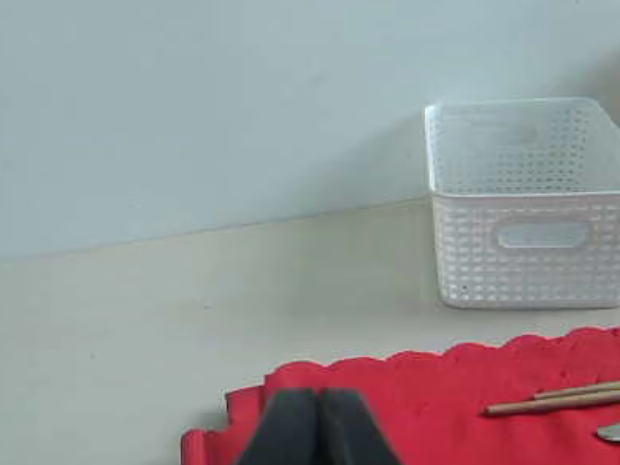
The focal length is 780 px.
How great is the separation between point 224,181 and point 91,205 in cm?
11.9

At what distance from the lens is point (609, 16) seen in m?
0.74

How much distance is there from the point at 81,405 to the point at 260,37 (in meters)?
0.34

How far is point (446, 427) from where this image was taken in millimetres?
434

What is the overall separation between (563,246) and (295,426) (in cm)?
44.7

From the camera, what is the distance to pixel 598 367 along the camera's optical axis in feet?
1.55

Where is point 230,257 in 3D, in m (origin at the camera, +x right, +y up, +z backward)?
(-0.069, -0.022, -0.674)

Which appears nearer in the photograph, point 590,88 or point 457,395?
point 457,395

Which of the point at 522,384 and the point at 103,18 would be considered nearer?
the point at 522,384

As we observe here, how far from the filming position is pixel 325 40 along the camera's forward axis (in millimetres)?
682

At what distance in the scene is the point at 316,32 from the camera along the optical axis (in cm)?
67.7

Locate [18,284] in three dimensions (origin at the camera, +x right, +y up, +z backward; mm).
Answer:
(-243, -44, -655)

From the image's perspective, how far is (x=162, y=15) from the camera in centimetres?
63.9

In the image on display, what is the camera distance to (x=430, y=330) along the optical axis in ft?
1.80

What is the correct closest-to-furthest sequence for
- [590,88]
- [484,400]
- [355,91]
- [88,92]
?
[484,400] → [88,92] → [355,91] → [590,88]

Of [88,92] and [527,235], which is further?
[88,92]

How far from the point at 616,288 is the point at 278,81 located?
330 mm

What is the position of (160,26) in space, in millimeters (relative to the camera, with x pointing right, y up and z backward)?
(-122, 168, -642)

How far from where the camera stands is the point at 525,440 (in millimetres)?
422

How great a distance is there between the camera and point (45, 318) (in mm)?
599

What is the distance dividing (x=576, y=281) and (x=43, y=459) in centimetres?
35.7

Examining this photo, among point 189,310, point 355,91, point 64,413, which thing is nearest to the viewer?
point 64,413

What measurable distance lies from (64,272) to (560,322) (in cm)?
40.4
